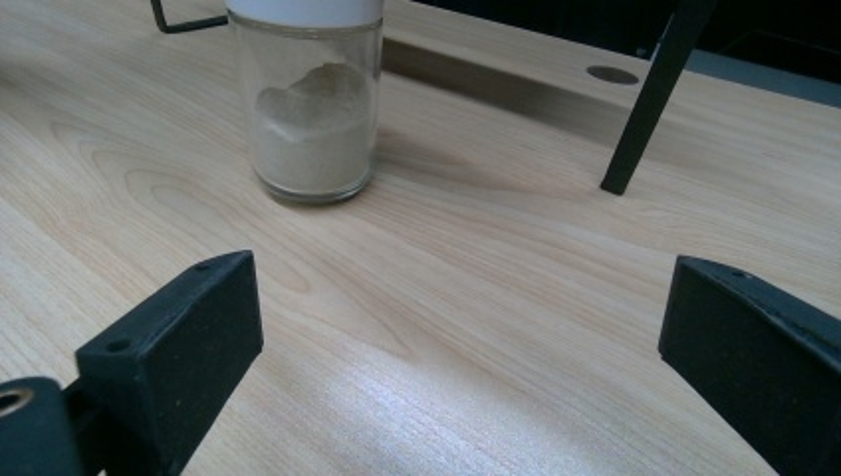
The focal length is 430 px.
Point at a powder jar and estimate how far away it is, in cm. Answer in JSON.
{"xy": [312, 110], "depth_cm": 15.1}
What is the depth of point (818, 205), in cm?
22.9
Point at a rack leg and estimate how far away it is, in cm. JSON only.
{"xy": [651, 110], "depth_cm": 18.6}
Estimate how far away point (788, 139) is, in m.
0.295
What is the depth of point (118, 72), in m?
0.254
